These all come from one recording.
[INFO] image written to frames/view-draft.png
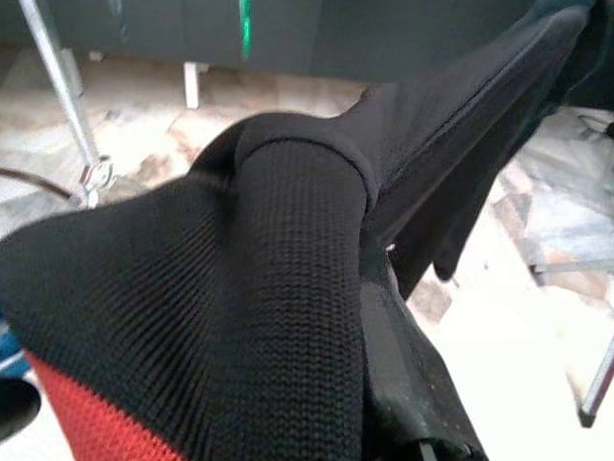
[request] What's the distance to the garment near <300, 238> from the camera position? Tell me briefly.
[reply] The garment near <300, 238> sits about 6.2 cm away.
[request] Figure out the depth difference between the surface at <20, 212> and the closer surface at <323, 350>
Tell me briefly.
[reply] My estimate is 95.7 cm.
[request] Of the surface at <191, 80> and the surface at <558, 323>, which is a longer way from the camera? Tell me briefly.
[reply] I think the surface at <191, 80>.
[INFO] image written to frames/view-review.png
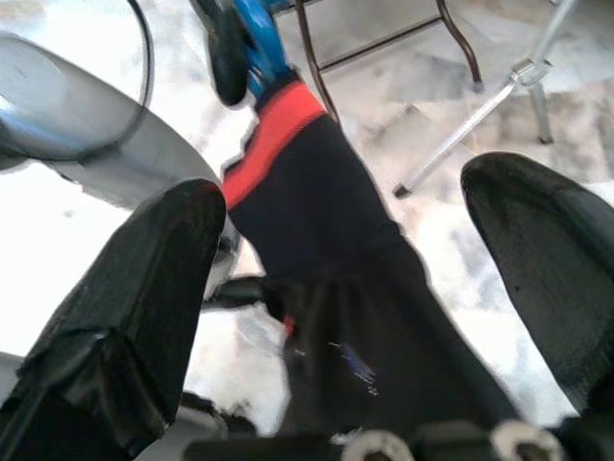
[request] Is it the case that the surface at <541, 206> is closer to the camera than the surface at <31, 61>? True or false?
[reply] True
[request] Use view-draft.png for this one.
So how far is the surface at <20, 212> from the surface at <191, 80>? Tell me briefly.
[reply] I'd say 62.9 cm.
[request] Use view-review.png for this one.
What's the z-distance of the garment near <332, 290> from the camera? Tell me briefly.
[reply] It's roughly 21.9 cm from the lens.
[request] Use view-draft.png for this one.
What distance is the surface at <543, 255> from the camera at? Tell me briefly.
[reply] About 117.9 cm.
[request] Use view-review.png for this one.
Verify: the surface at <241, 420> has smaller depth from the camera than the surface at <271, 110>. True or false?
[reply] False
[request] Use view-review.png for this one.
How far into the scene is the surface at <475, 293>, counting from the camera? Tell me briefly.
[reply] Looks like 87.9 cm.
